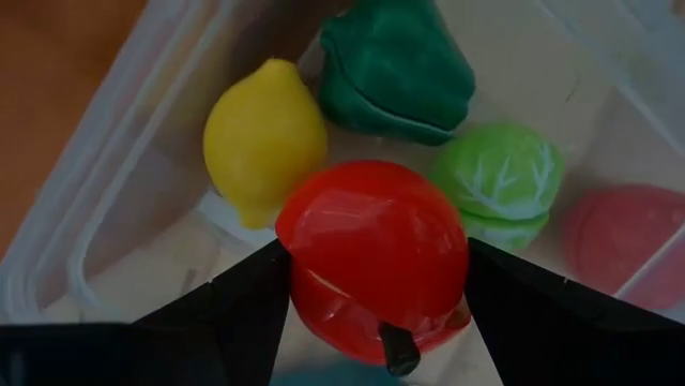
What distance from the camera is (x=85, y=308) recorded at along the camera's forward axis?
16.7 centimetres

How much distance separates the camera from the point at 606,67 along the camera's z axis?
14.8 centimetres

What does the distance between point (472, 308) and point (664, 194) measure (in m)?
0.10

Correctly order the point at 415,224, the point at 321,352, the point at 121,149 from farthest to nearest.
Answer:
the point at 321,352 > the point at 121,149 > the point at 415,224

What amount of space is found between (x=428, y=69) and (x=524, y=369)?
0.272ft

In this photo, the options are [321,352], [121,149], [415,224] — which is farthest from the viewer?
[321,352]

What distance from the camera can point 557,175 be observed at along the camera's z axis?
4.53 inches

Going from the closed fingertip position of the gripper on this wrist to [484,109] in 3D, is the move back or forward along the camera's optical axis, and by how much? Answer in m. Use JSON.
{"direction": "forward", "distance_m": 0.041}

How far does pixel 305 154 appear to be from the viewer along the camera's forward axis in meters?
0.11

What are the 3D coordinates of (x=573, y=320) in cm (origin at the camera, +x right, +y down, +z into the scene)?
(4.0, 2.2, 6.1)

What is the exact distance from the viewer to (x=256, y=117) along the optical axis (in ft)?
0.34

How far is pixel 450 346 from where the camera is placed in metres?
0.18

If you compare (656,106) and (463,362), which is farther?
(463,362)

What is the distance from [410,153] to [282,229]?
8.2cm

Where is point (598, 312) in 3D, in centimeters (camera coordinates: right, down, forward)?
(4.5, 2.1, 6.1)

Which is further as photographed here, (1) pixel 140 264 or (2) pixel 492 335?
(1) pixel 140 264

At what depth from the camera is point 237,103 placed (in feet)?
0.35

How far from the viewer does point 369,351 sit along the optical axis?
89 mm

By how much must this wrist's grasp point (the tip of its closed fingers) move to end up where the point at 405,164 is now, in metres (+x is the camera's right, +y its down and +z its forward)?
(0.017, -0.033, 0.045)

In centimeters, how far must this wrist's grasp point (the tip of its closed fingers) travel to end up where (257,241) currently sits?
7.2

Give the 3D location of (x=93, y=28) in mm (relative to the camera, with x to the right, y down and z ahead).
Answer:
(-87, -58, 118)

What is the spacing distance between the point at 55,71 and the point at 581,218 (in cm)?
21.5

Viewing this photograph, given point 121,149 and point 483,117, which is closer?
point 121,149

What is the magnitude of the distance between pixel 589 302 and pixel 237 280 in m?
0.07

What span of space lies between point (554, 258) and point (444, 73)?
120 mm

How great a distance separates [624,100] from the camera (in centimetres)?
15.2

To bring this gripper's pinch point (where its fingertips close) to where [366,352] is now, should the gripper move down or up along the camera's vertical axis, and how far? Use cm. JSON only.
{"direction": "down", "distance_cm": 2.1}
